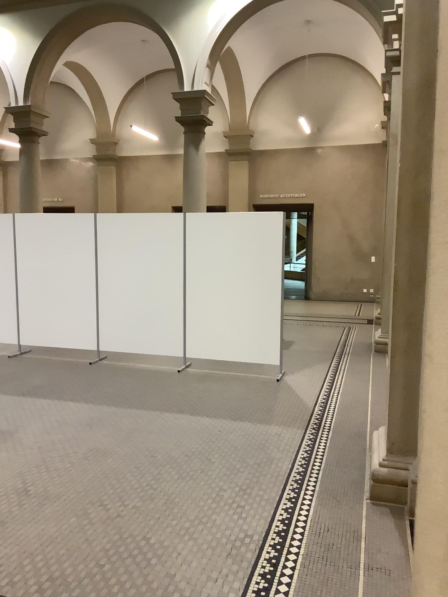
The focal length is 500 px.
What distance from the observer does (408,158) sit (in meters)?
3.08

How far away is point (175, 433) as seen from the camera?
403 centimetres

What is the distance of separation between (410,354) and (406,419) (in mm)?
401

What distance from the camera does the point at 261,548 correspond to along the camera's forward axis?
2570mm

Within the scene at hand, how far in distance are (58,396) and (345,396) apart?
278 centimetres

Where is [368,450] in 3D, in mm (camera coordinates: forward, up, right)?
(3496, -1111, 1022)

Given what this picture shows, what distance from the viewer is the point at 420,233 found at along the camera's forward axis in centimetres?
310

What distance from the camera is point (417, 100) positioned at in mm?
2973

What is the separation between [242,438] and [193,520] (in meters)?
1.19

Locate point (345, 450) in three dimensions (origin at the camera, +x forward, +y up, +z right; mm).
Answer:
(3773, -1199, 926)

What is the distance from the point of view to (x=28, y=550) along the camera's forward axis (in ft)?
8.30

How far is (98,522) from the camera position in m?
2.77

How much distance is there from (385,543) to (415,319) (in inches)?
51.6

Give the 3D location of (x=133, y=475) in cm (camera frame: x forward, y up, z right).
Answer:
(331, -122, -60)

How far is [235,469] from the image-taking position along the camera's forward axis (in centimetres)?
344

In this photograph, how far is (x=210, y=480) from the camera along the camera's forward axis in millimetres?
3266

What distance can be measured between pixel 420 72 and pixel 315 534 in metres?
2.73
